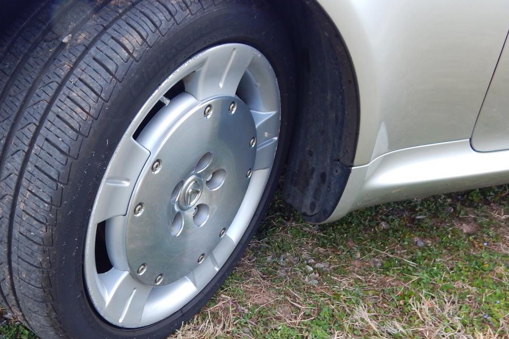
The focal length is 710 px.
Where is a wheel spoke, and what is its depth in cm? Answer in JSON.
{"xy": [120, 180], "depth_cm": 103.4}
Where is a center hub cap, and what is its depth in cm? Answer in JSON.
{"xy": [188, 184], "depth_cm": 115.4}
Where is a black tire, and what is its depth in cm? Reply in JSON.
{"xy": [79, 131], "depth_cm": 94.8}
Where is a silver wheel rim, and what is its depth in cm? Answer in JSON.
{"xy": [182, 184], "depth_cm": 114.4}
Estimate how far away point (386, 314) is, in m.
1.386
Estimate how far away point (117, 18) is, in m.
0.965
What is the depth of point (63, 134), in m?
0.951
